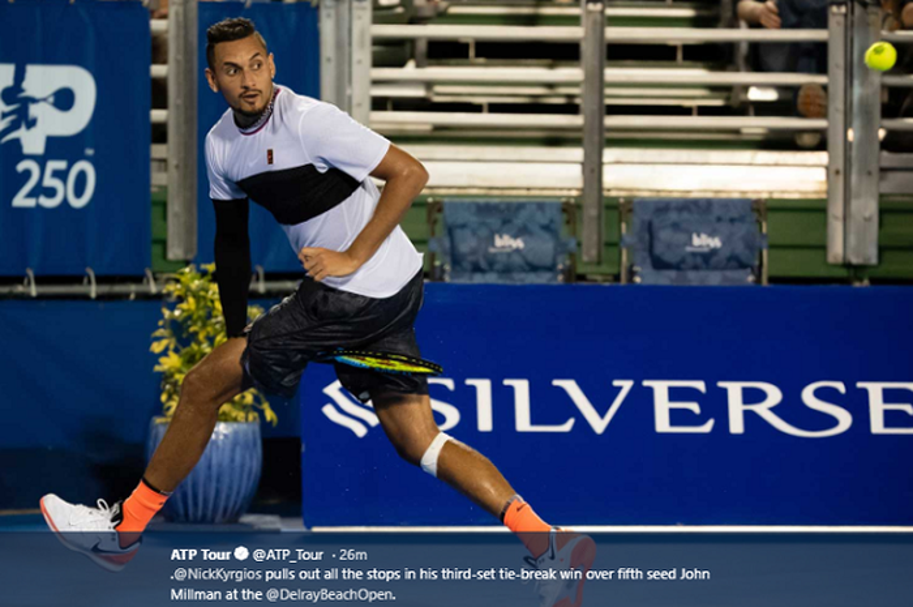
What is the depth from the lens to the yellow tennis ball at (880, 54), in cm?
1720.3
